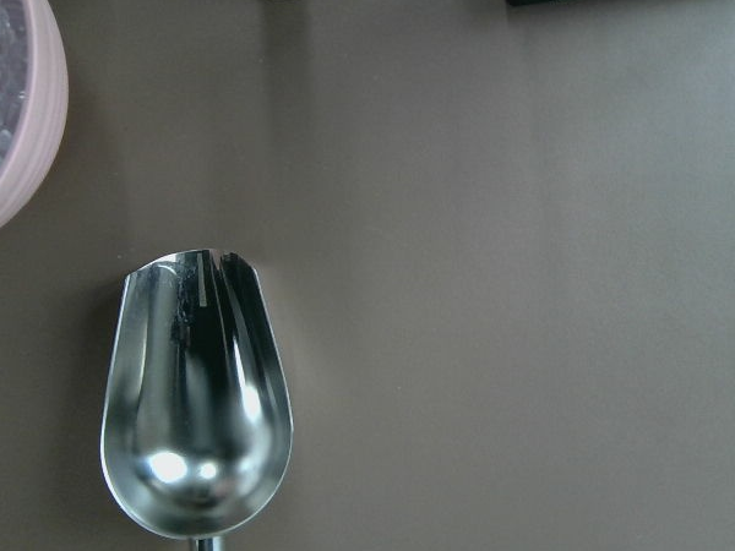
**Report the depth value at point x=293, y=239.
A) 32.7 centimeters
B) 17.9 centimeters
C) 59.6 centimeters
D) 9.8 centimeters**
A

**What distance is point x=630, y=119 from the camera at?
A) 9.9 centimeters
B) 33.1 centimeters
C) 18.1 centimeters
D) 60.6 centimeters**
B

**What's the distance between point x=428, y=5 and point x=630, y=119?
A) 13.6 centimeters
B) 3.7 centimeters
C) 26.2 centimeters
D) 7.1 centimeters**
A

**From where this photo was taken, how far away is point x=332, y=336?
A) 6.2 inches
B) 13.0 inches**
B

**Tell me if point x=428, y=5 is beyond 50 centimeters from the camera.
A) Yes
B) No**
B

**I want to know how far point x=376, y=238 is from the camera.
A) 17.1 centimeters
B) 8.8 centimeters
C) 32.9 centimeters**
C

